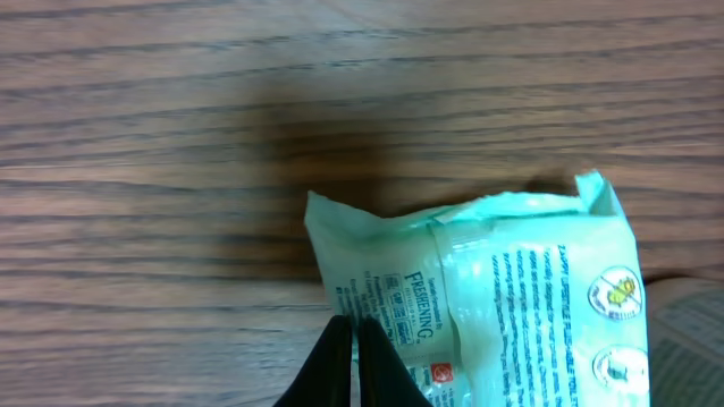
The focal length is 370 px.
The distance from the camera to the spot at x=30, y=213 is 0.10 m.
The distance from the camera to the spot at x=268, y=323 comes out to 0.11 m.
The spot at x=235, y=167 appears at a camera distance of 0.10 m.
The depth of the spot at x=613, y=242 is 0.10 m.
Along the camera's viewing axis, the spot at x=74, y=307 is 0.10 m out.
The range from the camera to the spot at x=499, y=367 is 0.10 m.
The photo places the spot at x=261, y=304 at a depth of 0.11 m.
